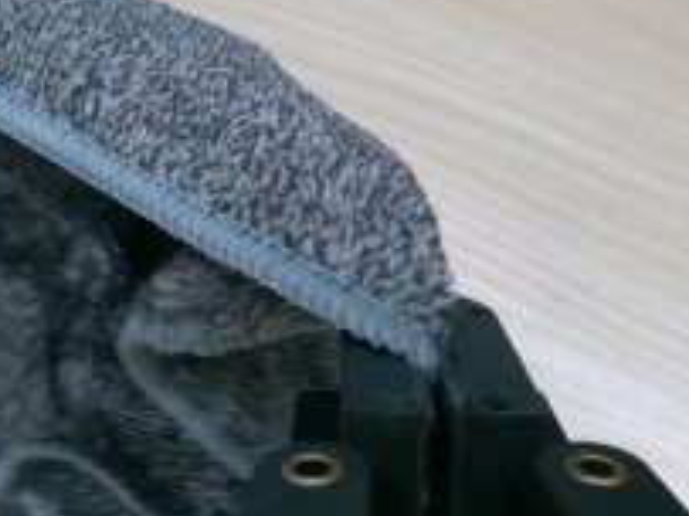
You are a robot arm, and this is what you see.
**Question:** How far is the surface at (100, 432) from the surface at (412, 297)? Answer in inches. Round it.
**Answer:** about 5 in

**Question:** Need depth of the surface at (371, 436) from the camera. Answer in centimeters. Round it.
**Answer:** about 8 cm

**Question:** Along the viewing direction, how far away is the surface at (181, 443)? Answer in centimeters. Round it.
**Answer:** about 18 cm

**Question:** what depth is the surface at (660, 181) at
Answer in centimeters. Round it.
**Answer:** about 26 cm

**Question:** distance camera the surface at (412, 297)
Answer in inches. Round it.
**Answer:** about 4 in

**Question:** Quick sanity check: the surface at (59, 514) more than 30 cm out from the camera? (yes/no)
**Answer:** no

